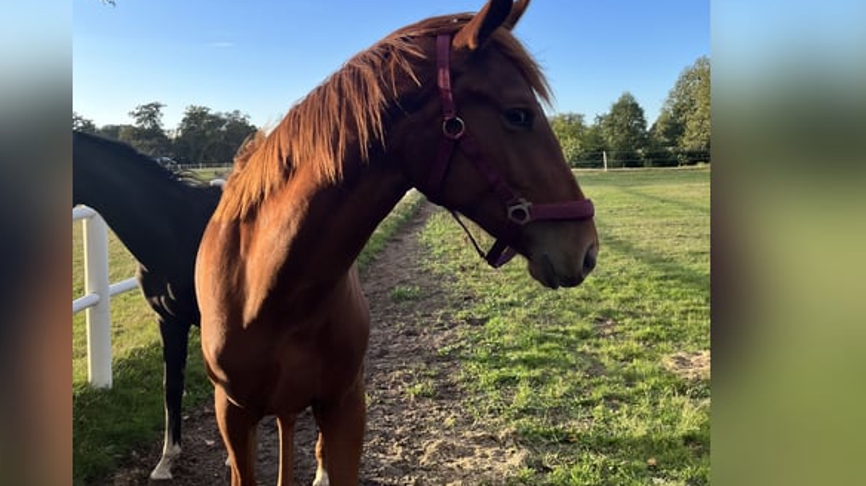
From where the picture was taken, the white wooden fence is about 387 cm away.
